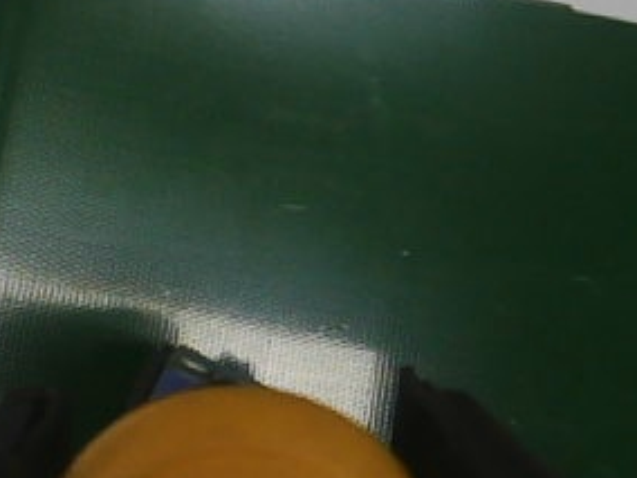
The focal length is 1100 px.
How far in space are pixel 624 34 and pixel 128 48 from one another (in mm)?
96

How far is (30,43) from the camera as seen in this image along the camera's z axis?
0.197 metres

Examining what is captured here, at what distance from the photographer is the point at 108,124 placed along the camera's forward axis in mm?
199

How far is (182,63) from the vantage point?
7.97 inches

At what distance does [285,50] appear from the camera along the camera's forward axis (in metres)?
0.207

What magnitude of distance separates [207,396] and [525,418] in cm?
10.8

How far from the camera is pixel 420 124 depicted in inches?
8.28

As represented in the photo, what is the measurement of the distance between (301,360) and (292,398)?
0.085 m

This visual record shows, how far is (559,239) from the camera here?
0.213 metres

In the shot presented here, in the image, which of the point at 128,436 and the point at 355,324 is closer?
the point at 128,436

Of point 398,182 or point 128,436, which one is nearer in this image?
point 128,436

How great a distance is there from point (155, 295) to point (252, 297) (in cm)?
1.8

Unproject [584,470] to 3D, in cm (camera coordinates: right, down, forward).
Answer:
(4.9, 4.2, 20.9)

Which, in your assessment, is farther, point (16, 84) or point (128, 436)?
point (16, 84)

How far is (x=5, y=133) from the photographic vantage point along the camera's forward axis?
0.640 feet

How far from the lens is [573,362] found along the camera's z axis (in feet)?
0.693

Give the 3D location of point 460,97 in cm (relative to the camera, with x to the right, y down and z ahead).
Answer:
(2.7, -2.7, 21.2)

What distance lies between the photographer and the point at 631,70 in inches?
8.63

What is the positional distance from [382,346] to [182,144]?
0.052 meters

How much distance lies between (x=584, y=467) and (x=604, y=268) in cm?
3.7

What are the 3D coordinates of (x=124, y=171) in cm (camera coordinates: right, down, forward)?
(-3.5, -1.2, 19.9)
